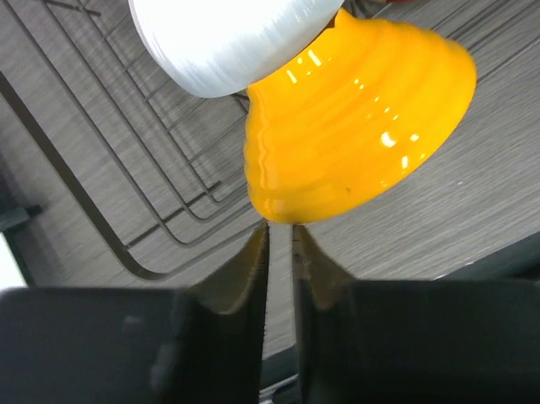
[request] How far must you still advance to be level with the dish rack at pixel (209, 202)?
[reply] Approximately 103 mm.
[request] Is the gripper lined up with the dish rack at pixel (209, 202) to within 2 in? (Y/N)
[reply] N.
